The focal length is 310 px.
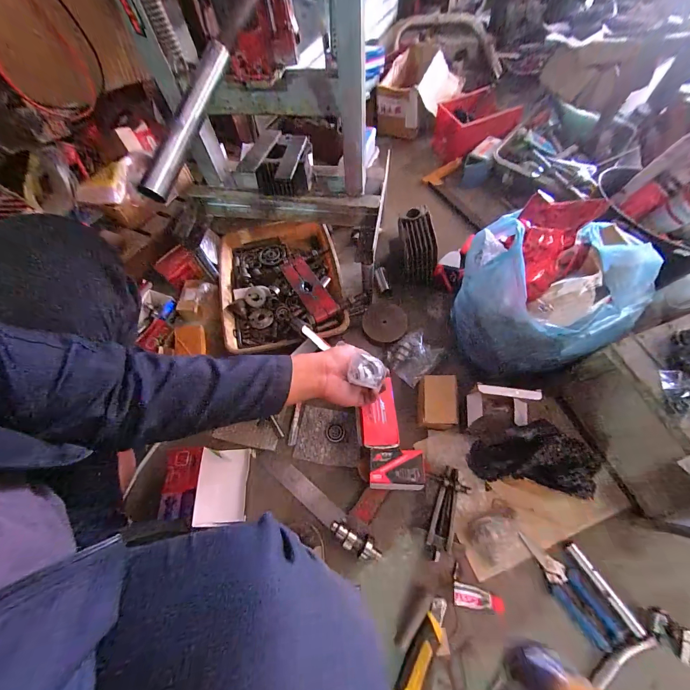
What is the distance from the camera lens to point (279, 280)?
2.446ft

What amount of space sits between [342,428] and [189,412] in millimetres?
317

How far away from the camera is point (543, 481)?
46.3 centimetres

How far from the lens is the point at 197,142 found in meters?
0.59

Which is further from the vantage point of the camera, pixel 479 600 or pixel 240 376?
pixel 479 600

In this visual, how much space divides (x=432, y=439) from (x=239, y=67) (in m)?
0.68

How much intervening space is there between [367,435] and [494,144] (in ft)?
2.93

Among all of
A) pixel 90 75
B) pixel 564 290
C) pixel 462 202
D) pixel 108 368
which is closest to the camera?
pixel 108 368

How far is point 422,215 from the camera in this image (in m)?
0.69

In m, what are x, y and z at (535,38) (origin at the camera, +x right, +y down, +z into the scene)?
(0.738, -1.188, 1.184)

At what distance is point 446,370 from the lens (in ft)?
1.89

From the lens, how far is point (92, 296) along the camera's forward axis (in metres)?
0.66

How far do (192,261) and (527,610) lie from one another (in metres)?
0.94

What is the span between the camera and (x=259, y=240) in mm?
829

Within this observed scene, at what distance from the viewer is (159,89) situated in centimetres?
51.6

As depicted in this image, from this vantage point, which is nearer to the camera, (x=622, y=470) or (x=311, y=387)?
(x=311, y=387)

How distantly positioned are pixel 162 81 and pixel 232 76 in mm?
151

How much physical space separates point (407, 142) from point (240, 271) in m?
0.73

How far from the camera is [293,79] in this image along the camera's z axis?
0.46 meters

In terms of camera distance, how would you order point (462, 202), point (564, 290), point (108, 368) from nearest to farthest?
point (108, 368)
point (564, 290)
point (462, 202)

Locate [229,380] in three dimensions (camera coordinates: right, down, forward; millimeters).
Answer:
(-147, 46, 390)

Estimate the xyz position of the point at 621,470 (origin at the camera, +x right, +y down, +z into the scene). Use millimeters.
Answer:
(465, 210, 513)

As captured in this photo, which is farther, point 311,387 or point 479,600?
point 479,600
